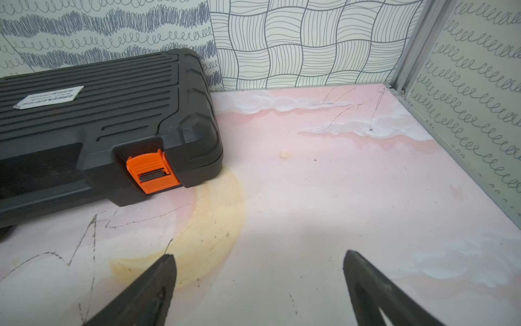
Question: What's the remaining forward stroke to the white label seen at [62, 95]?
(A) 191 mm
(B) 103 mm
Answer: A

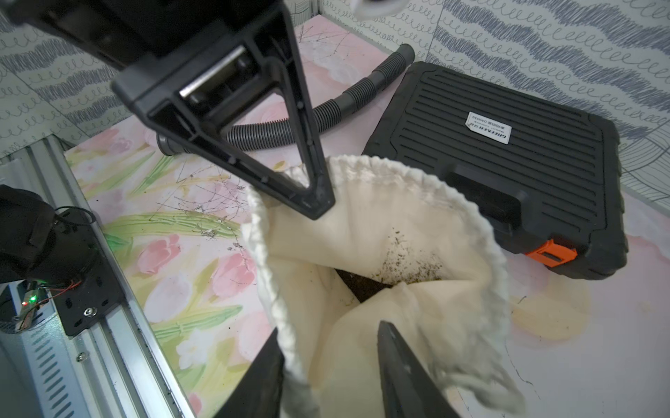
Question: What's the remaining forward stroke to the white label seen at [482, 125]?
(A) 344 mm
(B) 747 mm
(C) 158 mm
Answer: A

